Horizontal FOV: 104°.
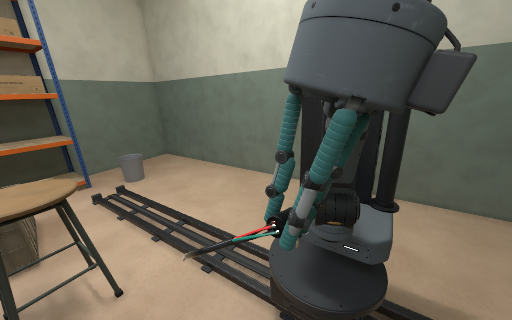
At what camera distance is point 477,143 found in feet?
4.38

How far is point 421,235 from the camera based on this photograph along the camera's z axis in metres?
1.26

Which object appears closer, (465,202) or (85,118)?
(465,202)

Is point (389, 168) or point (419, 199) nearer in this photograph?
point (389, 168)

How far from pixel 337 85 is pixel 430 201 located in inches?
77.24

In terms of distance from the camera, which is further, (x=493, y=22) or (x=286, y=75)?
(x=493, y=22)

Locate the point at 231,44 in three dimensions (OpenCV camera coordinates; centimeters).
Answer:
(-25.7, -121.0, 212.5)

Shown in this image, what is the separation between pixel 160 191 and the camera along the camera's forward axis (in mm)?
1991

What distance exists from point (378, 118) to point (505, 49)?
129.7 cm

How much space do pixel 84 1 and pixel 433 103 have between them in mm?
3373

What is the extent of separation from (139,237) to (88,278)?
325 mm

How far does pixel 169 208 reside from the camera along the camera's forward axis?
1602mm

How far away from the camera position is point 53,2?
6.698ft

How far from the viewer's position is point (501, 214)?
136.6 cm

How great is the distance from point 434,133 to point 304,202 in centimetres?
177.1

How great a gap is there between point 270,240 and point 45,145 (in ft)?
7.03

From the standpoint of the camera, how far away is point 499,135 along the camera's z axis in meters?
1.27

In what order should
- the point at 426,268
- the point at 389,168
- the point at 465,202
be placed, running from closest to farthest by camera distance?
the point at 389,168
the point at 426,268
the point at 465,202

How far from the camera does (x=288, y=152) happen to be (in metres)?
0.21

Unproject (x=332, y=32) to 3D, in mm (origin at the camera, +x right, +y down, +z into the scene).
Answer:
(48, -79, 126)

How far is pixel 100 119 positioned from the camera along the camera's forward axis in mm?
2506

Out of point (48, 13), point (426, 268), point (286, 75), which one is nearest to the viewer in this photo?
point (286, 75)

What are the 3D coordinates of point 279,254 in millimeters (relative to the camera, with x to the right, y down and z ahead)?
(95, 384, 823)
